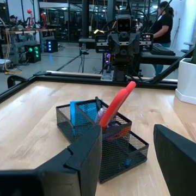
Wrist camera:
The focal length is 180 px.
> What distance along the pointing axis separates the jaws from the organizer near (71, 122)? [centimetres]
23.0cm
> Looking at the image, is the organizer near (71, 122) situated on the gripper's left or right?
left
